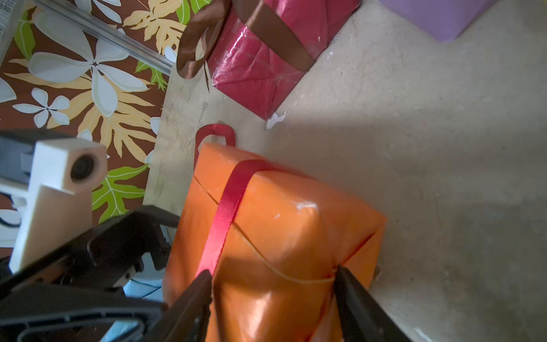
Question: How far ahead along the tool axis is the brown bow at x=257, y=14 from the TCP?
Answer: For the fingertips to be even with the brown bow at x=257, y=14, the arm must advance 4.9 inches.

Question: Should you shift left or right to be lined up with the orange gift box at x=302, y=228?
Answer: To center on the orange gift box at x=302, y=228, the arm must translate right.

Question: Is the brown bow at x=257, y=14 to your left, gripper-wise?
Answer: Yes

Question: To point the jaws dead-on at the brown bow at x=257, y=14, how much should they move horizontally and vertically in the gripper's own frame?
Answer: The sideways and vertical offset from the gripper's axis to the brown bow at x=257, y=14 is 0.5 inches to the left and 4.8 inches up.

